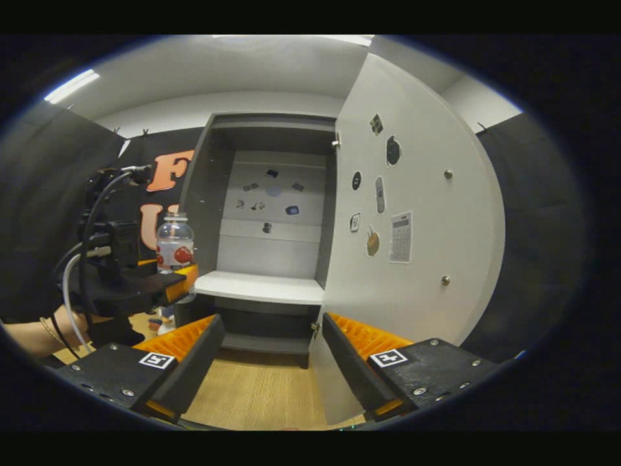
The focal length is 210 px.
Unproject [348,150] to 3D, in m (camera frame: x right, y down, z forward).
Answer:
(0.084, -0.190, 0.390)

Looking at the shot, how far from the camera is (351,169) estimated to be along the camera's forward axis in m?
0.367

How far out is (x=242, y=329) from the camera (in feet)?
1.920

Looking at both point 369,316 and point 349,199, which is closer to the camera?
point 369,316

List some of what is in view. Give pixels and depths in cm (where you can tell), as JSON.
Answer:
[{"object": "cabinet shelf", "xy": [260, 288], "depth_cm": 52.4}, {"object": "open door", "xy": [411, 258], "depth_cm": 17.0}, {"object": "bottle", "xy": [174, 244]}]

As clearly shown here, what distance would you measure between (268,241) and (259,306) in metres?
0.300

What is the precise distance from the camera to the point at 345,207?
1.299 ft

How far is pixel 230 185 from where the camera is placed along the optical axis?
71.3cm

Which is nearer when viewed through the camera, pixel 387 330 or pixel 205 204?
pixel 387 330

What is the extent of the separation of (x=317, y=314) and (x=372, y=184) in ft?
1.335

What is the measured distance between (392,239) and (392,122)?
157 mm

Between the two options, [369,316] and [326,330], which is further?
[369,316]

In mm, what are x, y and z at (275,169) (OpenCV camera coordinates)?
(-125, -279, 750)

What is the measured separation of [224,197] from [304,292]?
1.545 feet

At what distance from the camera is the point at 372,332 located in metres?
0.114

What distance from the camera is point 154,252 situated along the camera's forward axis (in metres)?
0.761

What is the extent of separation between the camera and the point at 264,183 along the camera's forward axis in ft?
2.419

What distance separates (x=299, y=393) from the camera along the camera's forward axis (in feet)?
1.199
